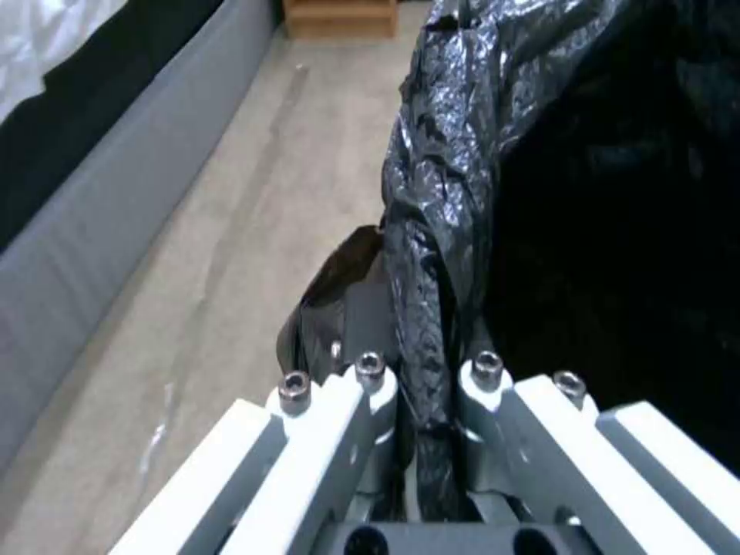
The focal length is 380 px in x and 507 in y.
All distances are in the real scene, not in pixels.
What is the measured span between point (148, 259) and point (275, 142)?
0.397m

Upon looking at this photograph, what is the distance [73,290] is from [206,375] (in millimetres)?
226

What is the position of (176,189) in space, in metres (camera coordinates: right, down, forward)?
(-0.428, -0.142, 0.830)

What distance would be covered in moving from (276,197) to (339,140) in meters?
0.231

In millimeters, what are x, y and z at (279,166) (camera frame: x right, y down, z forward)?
(-222, -202, 935)

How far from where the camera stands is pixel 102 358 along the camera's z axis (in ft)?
2.025

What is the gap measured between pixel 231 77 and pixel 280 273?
22.98 inches

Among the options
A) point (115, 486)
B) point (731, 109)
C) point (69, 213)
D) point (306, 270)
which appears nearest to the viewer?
point (731, 109)

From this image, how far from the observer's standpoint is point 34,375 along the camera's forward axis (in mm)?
523

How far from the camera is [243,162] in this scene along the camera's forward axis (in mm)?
947

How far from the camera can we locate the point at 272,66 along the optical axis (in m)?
1.270

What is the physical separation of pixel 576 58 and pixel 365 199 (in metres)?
0.730

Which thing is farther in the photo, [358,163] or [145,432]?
[358,163]

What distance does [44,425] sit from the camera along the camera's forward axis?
546 mm

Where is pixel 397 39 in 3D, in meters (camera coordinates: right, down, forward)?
(0.105, -0.646, 1.374)

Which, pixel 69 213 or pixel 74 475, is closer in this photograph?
pixel 74 475

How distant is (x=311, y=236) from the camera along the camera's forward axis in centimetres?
78.5

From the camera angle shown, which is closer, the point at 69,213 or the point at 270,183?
the point at 69,213

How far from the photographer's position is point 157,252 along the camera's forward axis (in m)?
0.761

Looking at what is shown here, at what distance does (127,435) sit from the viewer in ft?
1.771

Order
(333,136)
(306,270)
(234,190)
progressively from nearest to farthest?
(306,270) < (234,190) < (333,136)

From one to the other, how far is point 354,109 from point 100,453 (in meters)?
0.854

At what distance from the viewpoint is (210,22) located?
993 millimetres
